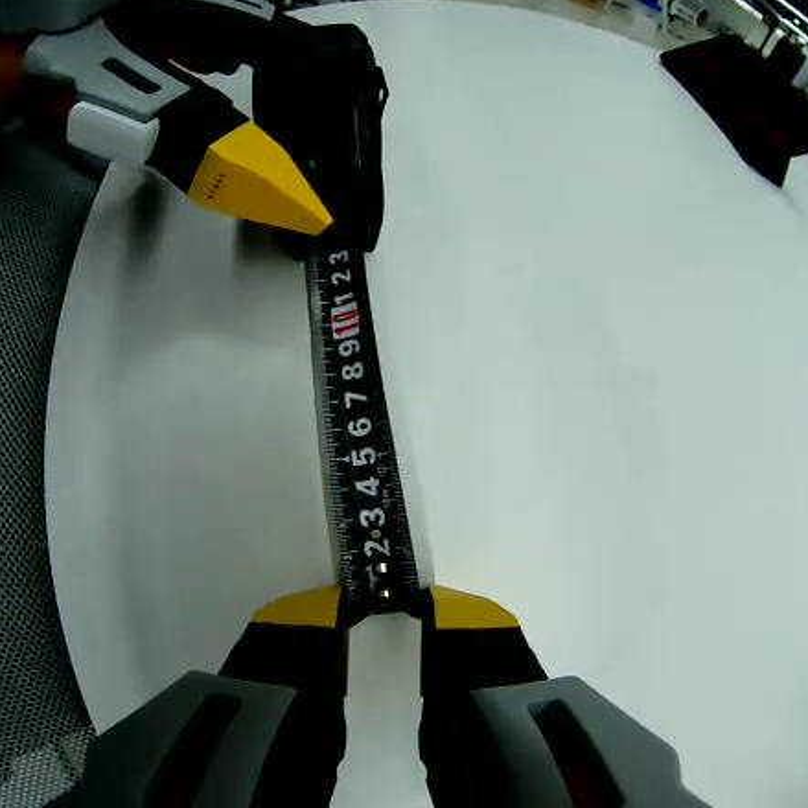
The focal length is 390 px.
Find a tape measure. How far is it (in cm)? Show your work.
Pixel: (367, 503)
Endpoints: (321, 437), (388, 426)
Span in the image = sqrt((388 - 321)**2 + (437 - 426)**2) = 68 px
Real span ~ 2.2 cm
Distance = focal length * real span / span in the image = 390 * 2.2 / 68 = 12.6 cm
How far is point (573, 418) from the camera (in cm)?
14.2
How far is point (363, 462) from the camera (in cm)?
11.8
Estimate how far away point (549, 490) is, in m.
0.135
